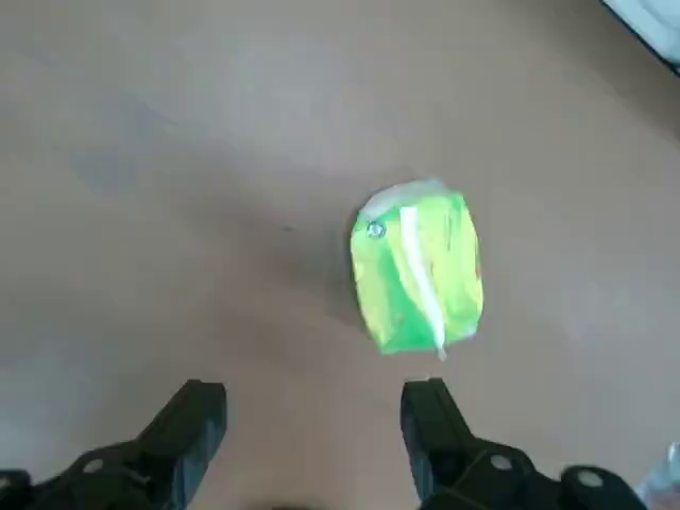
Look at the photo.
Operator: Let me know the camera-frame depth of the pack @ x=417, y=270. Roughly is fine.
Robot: 14 inches
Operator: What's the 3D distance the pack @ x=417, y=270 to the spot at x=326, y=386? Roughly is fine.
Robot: 6 inches
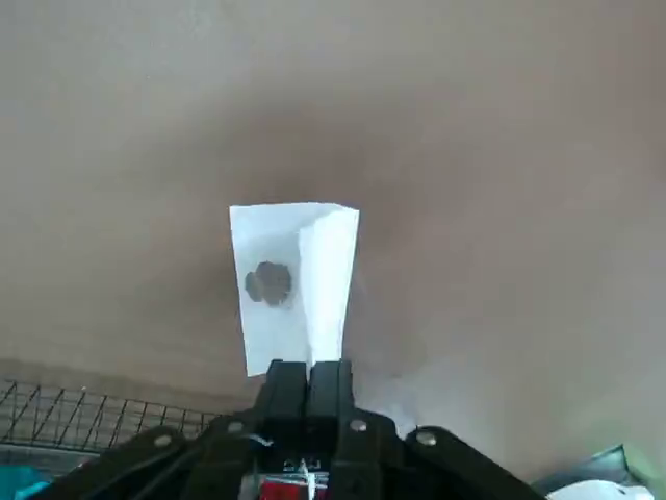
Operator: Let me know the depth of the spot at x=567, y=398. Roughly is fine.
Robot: 14 inches
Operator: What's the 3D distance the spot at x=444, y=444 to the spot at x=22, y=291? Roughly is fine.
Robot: 10 inches
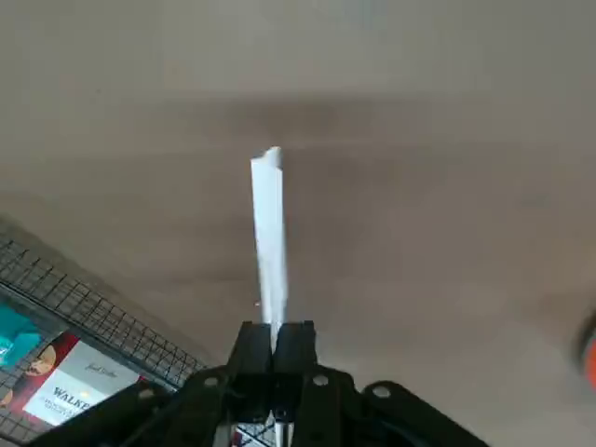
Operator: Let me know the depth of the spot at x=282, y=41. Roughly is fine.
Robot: 10 inches
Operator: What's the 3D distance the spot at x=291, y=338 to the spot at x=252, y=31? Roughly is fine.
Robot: 9 inches
